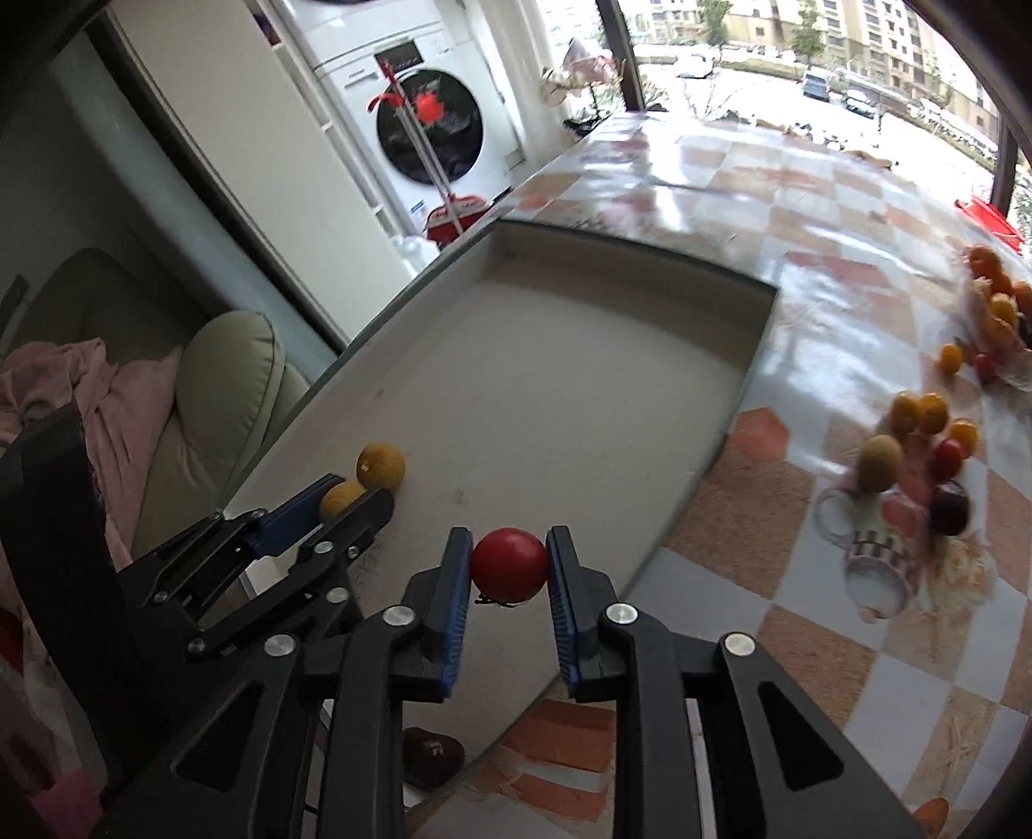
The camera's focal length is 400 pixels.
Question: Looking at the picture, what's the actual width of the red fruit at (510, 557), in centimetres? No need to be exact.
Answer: 2 cm

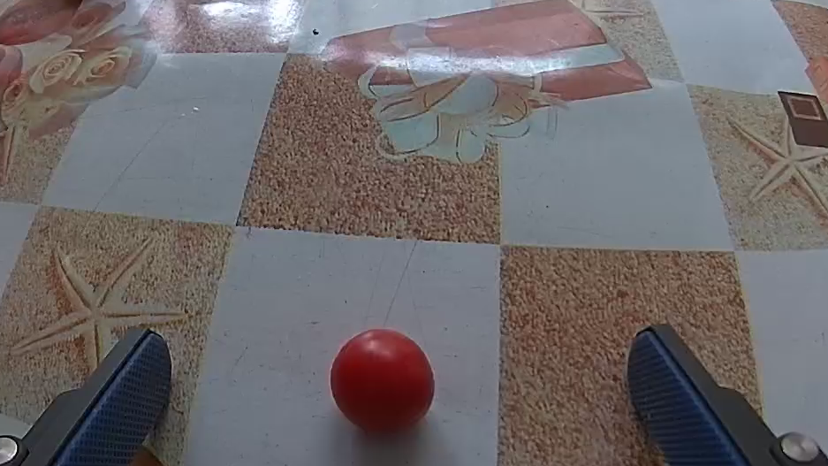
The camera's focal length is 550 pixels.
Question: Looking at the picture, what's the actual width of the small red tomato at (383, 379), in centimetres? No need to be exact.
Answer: 2 cm

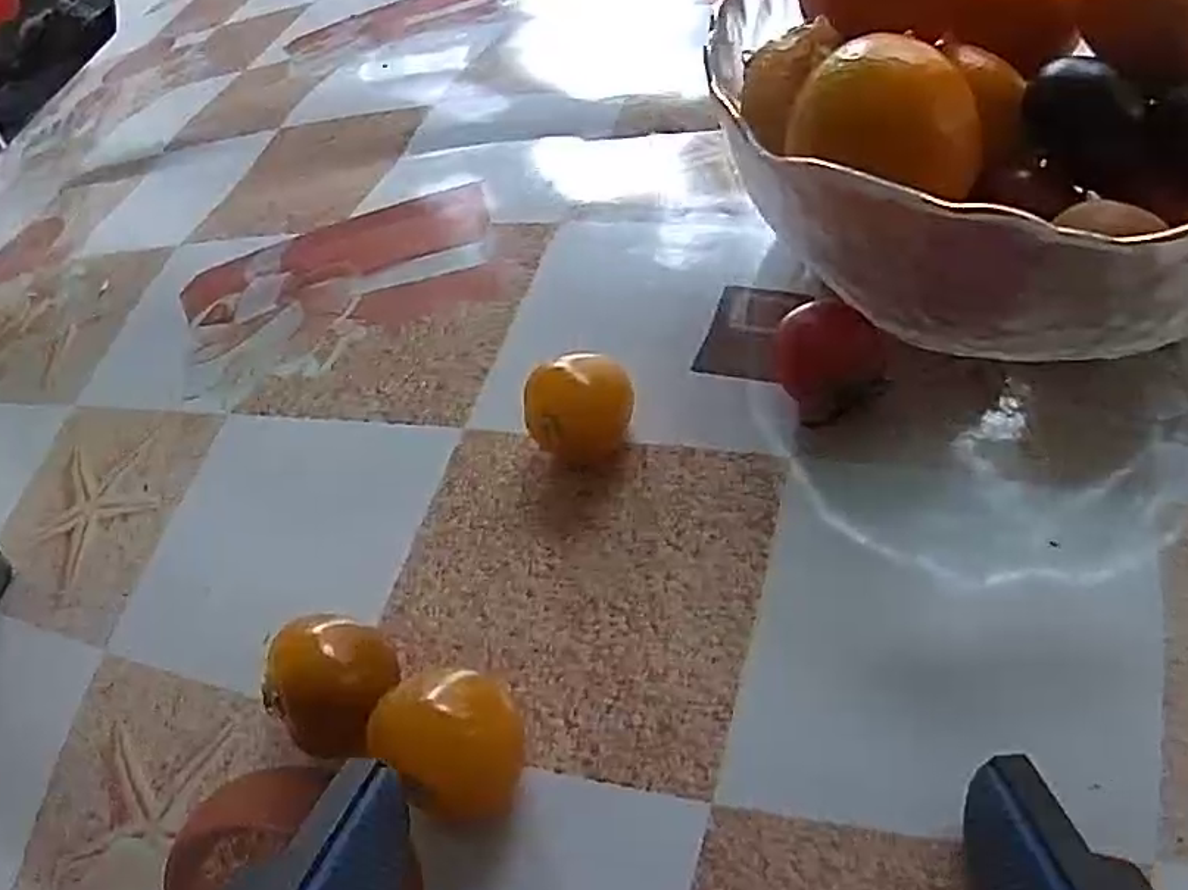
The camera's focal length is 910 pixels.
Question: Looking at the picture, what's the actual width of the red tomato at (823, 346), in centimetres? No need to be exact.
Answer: 2 cm

